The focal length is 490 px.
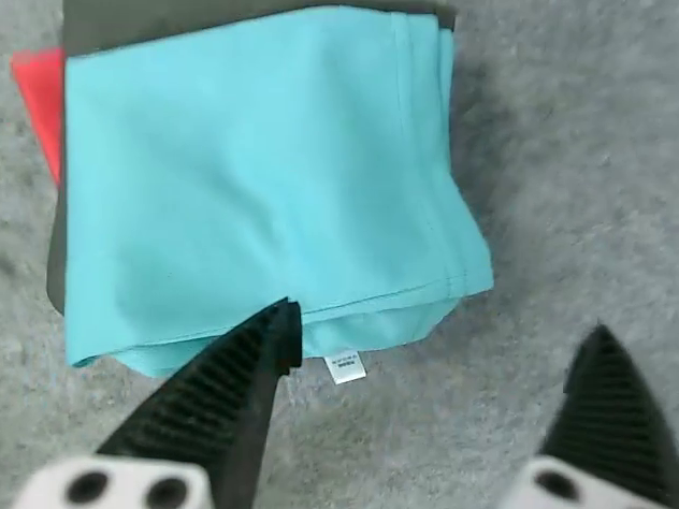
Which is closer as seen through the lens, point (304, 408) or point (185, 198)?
point (185, 198)

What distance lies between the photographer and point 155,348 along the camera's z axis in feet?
0.604

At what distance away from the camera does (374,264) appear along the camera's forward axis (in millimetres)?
182

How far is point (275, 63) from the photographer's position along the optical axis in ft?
0.641

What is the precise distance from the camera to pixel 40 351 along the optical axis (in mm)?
273

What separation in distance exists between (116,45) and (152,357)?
14.3 centimetres

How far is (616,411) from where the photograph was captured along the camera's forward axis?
9.1 cm

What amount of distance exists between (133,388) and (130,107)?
6.35 inches

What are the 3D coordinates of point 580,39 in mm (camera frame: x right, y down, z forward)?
(139, -124, 282)

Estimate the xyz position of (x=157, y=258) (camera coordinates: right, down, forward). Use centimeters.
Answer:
(-6.9, 0.1, 18.4)

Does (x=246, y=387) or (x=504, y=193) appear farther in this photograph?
(x=504, y=193)

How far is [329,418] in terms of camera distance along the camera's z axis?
0.287 meters

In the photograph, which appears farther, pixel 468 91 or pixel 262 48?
pixel 468 91

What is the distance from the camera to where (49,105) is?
0.245 m

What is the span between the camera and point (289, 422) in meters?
0.286

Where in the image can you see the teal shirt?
(254, 180)

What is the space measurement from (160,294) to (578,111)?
253 millimetres

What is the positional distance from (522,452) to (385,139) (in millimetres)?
228
